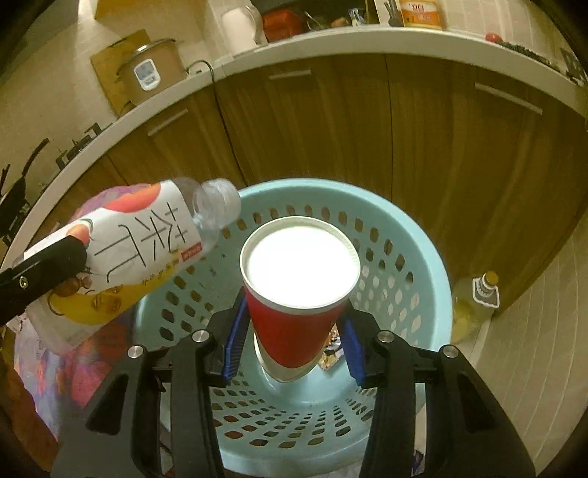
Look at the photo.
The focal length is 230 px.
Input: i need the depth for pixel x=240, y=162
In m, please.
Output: 0.772 meters.
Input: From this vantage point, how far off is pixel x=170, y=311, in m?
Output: 0.208 meters.
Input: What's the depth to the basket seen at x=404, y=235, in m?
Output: 0.170 meters.
